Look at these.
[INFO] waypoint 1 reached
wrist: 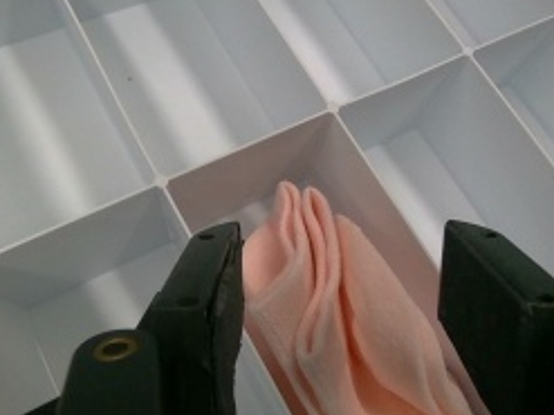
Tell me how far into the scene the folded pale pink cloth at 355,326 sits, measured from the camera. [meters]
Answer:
~0.136 m
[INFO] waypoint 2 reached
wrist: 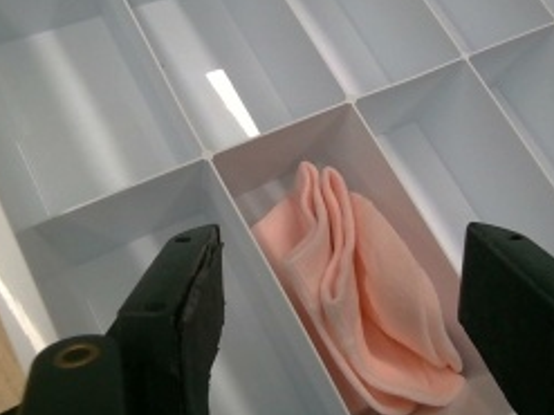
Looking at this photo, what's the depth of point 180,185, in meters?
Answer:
~0.175 m
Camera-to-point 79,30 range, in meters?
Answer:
~0.235 m
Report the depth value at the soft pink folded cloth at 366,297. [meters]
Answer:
~0.165 m
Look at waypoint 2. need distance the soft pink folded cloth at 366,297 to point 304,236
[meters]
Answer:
~0.031 m
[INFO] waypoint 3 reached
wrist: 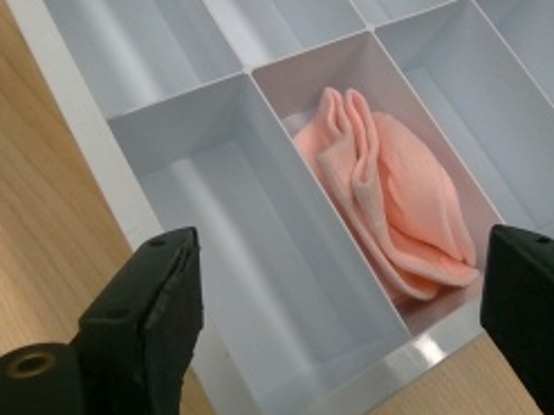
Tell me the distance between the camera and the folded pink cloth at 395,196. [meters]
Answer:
~0.186 m
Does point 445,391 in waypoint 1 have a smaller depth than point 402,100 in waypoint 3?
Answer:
yes
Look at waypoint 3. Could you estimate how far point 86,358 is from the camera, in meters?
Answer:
~0.066 m
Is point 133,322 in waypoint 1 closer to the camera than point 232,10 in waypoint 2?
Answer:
yes
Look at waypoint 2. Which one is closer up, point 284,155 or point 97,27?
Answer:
point 284,155
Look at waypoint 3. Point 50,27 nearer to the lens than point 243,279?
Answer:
yes
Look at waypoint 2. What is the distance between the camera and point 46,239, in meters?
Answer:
~0.160 m
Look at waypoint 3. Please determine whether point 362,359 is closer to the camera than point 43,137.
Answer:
yes
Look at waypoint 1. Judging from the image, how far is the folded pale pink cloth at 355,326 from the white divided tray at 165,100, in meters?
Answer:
~0.129 m
